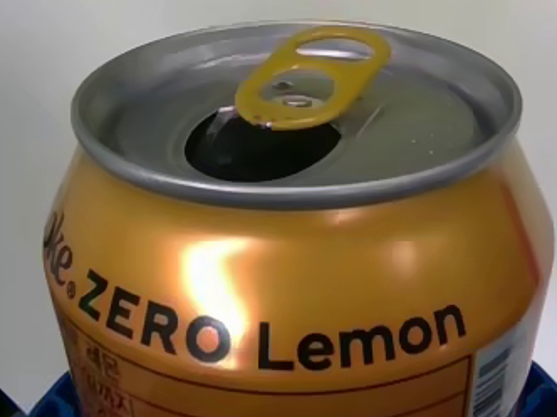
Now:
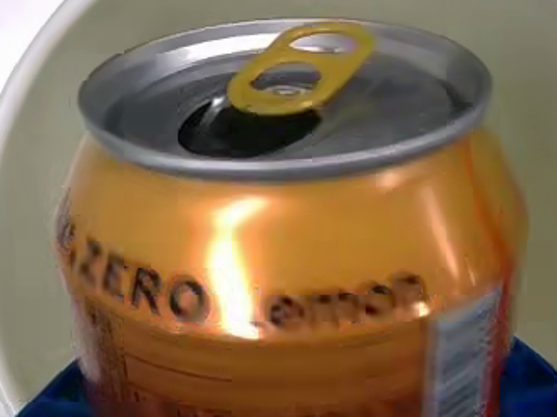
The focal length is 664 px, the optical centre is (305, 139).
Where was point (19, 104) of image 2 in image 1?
out of view
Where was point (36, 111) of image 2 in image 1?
out of view
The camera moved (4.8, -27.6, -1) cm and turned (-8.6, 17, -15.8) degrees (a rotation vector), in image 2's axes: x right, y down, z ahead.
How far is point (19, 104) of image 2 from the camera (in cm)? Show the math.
In image 1: out of view, so can't triangulate
Depth by eye ≈ 18.3 cm
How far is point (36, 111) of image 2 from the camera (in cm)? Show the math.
In image 1: out of view, so can't triangulate
Depth by eye ≈ 19.2 cm
